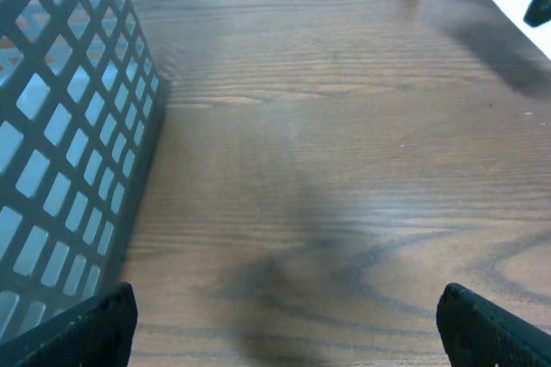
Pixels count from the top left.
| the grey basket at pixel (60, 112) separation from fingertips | 19 centimeters. |
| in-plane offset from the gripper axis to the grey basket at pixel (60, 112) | 14 centimeters to the left, 2 centimeters up. |
